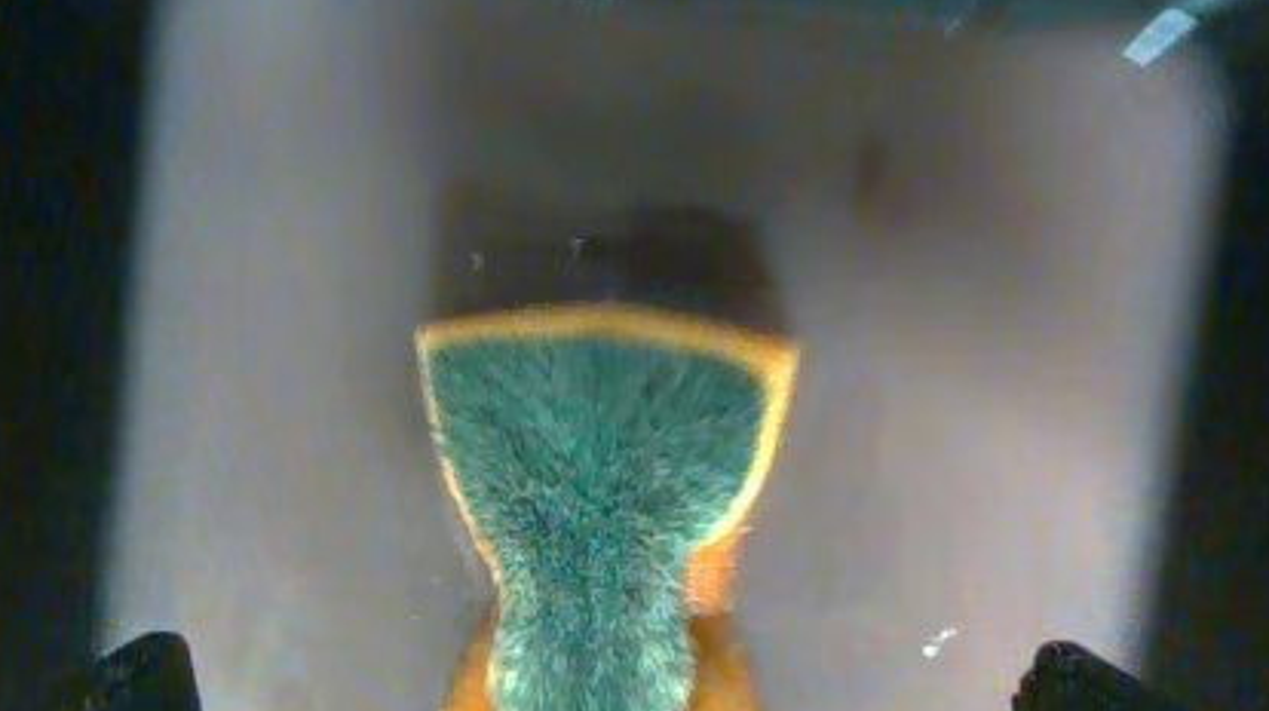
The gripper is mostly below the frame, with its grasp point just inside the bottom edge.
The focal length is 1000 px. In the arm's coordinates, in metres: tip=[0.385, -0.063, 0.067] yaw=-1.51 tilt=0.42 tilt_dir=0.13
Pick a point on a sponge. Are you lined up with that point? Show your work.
Sponge: at (605, 403)
Spot straight below the gripper: (612, 573)
Gap right in the image ≈ -0.001 m
Gap up in the image ≈ 0.023 m
Image right, in the arm's axes = (cos(yaw), sin(yaw)) = (cos(-1.51), sin(-1.51)) = (0.061, -0.998)
Image up, in the arm's axes = (-sin(yaw), cos(yaw)) = (0.998, 0.061)
Move = gap right · image right + gap up · image up = -0.001 · (0.061, -0.998) + 0.023 · (0.998, 0.061) = (0.023, 0.002) m
Goal = tip + move = (0.385, -0.063) + (0.023, 0.002) = (0.408, -0.061) m
Distance to move = √(0.023² + 0.002²) = 0.023 m
Lined up (within 0.02 m)? 0.023 ≥ 0.02, so no
